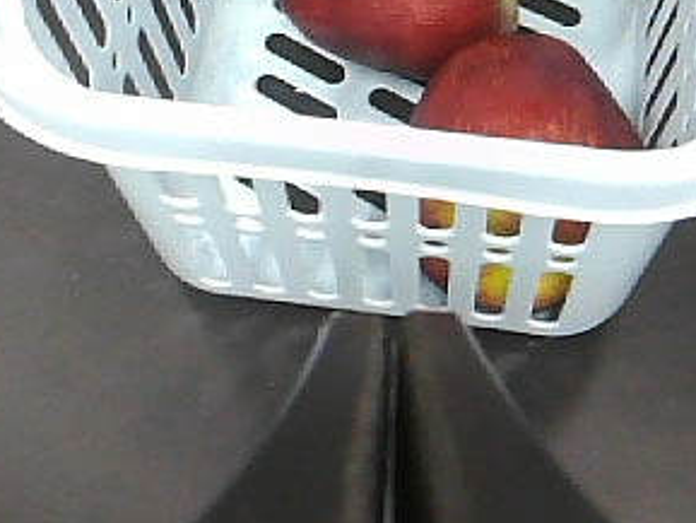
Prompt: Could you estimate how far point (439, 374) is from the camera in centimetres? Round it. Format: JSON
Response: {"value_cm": 10}

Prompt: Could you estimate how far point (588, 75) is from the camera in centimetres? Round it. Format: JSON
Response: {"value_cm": 35}

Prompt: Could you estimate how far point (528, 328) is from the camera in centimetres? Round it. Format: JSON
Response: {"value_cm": 35}

